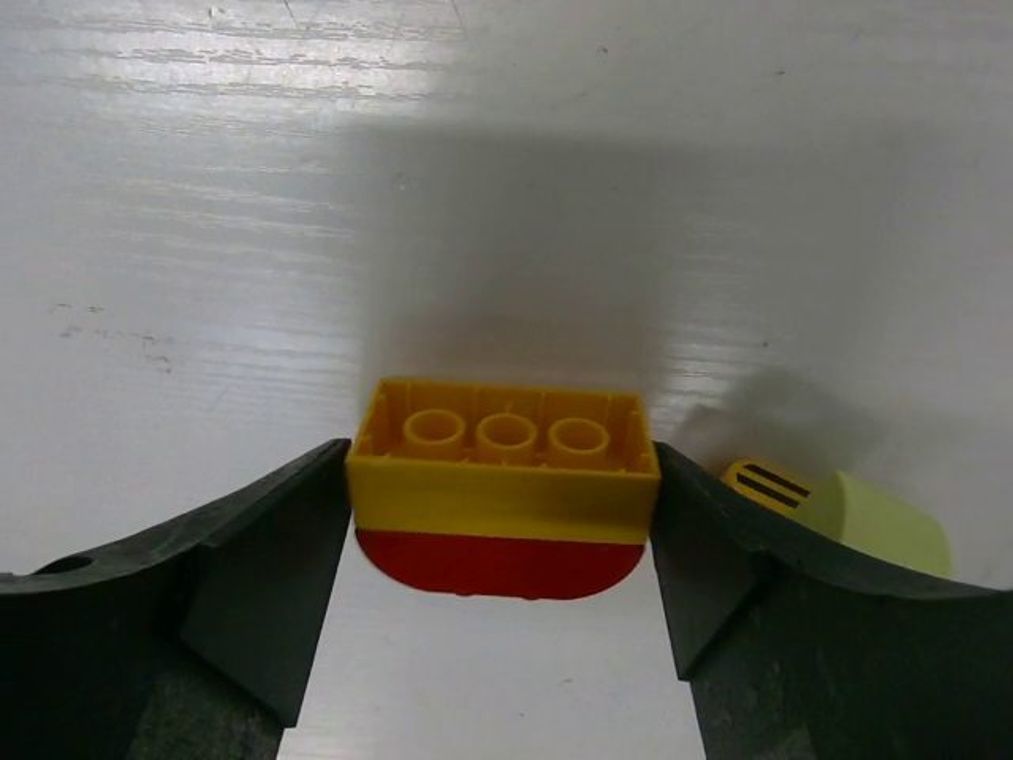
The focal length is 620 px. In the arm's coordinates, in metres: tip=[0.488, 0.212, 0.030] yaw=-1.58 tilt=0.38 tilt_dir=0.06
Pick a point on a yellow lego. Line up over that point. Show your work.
Yellow lego: at (459, 459)
Where the gripper would land: (495, 455)
Offset right in the picture ≈ -0.006 m
Offset up in the picture ≈ 0.013 m
Picture right, in the arm's axes = (cos(yaw), sin(yaw)) = (cos(-1.58), sin(-1.58)) = (-0.009, -1.000)
Picture up, in the arm's axes = (-sin(yaw), cos(yaw)) = (1.000, -0.009)
Move = offset right · picture right + offset up · picture up = -0.006 · (-0.009, -1.000) + 0.013 · (1.000, -0.009) = (0.013, 0.006) m
New position = tip + move = (0.488, 0.212) + (0.013, 0.006) = (0.501, 0.218) m
Distance to move = √(0.013² + 0.006²) = 0.014 m
Lined up before the move (within 0.02 m)? 0.014 < 0.02, so yes
